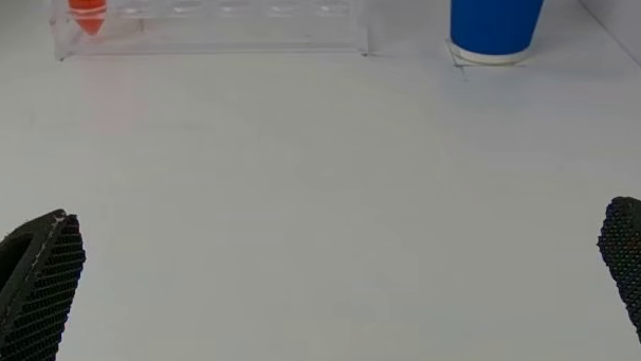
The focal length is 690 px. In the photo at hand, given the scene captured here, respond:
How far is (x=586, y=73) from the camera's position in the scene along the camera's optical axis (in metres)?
0.51

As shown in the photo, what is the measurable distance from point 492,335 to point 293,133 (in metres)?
0.19

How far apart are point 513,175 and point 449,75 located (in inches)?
5.15

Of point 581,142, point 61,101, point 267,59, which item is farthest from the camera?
point 267,59

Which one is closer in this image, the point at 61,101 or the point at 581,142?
the point at 581,142

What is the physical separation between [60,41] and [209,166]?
0.673 ft

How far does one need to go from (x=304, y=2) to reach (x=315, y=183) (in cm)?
23.4

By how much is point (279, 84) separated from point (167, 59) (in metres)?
0.10

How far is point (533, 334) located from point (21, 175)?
0.29 meters

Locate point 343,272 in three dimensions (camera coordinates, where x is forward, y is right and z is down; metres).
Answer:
(0.323, 0.010, 0.044)

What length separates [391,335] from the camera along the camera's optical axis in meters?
0.29

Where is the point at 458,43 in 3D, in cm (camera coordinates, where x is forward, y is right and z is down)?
(52.3, 10.0, -9.8)

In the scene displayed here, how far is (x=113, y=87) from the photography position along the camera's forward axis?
0.48 m

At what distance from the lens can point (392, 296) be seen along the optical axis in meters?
0.31

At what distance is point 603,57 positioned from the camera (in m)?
0.53

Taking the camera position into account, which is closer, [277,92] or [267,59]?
[277,92]

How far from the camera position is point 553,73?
0.51m

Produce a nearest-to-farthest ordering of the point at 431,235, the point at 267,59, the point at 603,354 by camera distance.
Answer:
the point at 603,354
the point at 431,235
the point at 267,59

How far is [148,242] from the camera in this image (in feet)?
1.11

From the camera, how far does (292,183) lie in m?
0.39

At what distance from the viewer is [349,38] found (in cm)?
54.8

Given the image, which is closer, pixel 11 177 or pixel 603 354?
pixel 603 354

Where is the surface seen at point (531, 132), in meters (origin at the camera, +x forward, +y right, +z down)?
(0.437, 0.130, -0.028)
